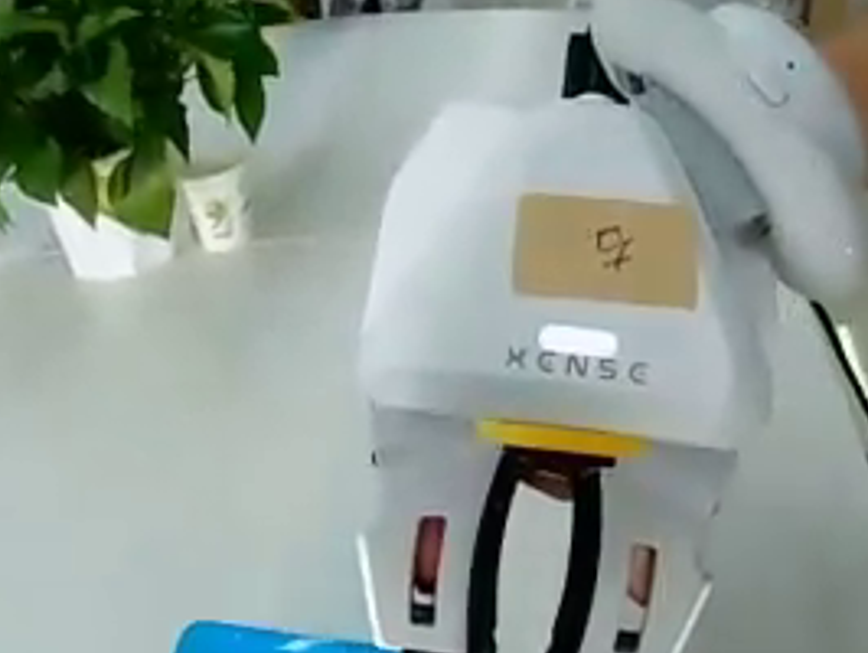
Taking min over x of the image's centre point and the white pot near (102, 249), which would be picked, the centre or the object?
The object

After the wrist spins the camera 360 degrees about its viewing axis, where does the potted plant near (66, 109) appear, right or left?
Left

